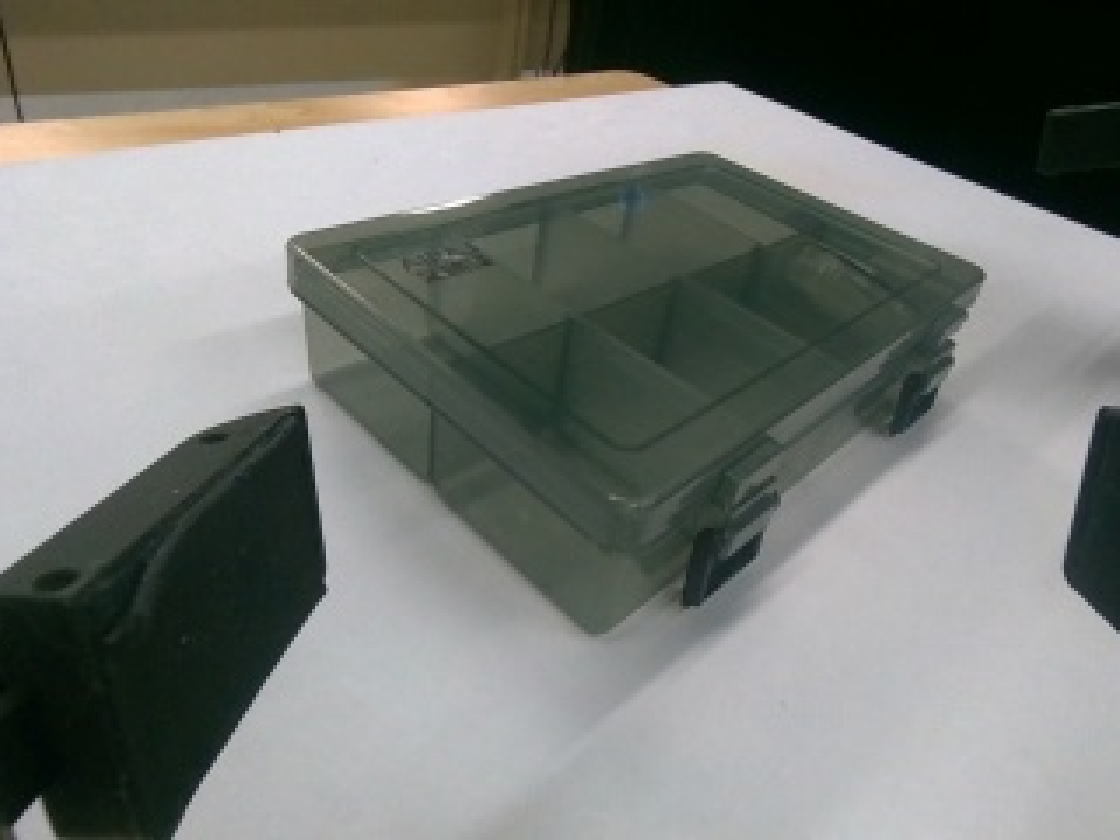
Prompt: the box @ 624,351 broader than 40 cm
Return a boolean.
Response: False

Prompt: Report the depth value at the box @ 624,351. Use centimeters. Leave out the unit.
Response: 20.1

